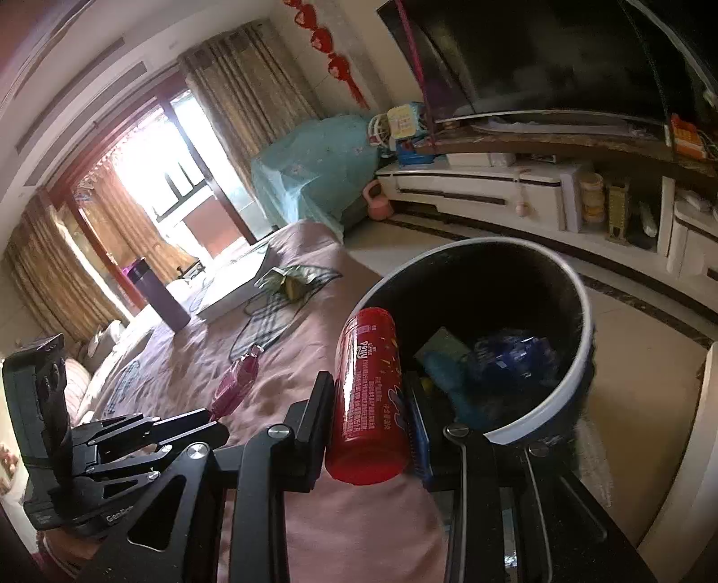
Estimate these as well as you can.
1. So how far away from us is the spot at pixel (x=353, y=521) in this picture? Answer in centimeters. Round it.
Estimated at 13 cm.
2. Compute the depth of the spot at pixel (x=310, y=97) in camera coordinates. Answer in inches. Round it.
Roughly 79 in.
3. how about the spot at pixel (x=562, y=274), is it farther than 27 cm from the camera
No.
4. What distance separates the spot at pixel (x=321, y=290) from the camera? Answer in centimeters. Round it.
Estimated at 35 cm.
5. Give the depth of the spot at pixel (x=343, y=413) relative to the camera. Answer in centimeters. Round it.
9 cm from the camera.
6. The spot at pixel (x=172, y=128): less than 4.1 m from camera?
Yes.
